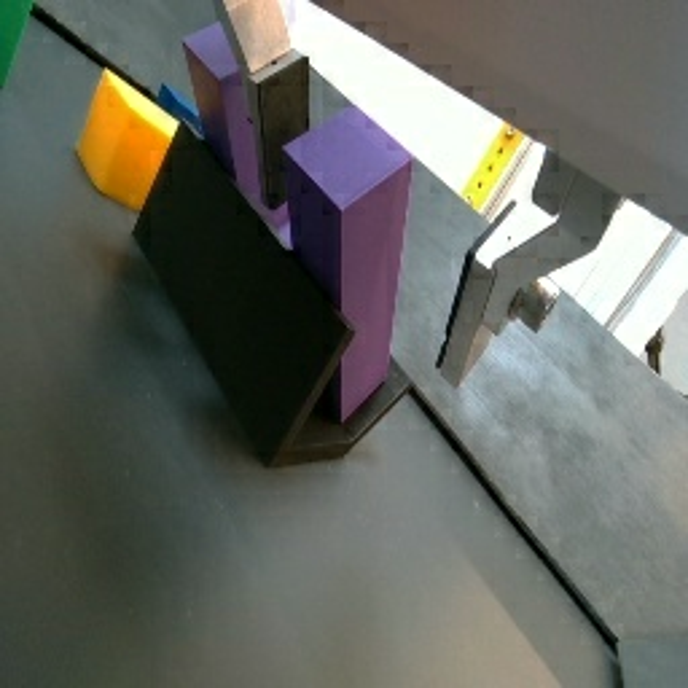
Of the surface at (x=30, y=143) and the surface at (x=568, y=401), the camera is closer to the surface at (x=30, y=143).
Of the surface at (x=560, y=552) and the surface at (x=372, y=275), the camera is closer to the surface at (x=372, y=275).
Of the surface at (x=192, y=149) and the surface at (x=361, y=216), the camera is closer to the surface at (x=361, y=216).
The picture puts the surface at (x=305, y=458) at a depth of 0.170 metres.
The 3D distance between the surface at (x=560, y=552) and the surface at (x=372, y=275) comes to 0.256 metres.
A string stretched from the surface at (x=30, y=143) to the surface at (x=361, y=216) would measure 0.169 metres.
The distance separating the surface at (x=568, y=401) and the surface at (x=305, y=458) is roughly 0.295 metres.
